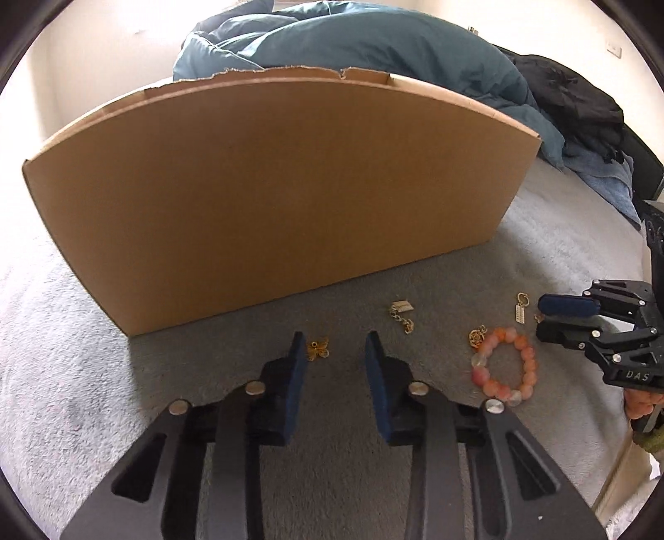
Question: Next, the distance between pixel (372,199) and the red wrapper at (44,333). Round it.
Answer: not visible

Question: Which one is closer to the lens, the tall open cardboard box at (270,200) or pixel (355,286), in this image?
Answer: the tall open cardboard box at (270,200)

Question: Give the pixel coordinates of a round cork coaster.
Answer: no round cork coaster visible

